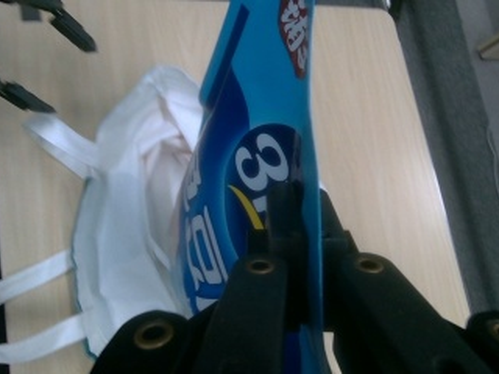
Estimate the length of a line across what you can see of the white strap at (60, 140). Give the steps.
Actual span ≈ 7.3 cm
Endpoints: (31, 118), (95, 166)
Apparent span = √((95 - 31)² + (166 - 118)²) = 80 px
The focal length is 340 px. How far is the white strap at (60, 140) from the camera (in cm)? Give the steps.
Distance = focal length · actual span / apparent span = 340 · 7.3 / 80 = 31.0 cm
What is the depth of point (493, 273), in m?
1.364
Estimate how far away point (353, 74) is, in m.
0.540
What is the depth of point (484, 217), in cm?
140.4
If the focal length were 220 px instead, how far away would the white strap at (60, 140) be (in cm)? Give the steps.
Distance = focal length · actual span / apparent span = 220 · 7.3 / 80 = 20.1 cm
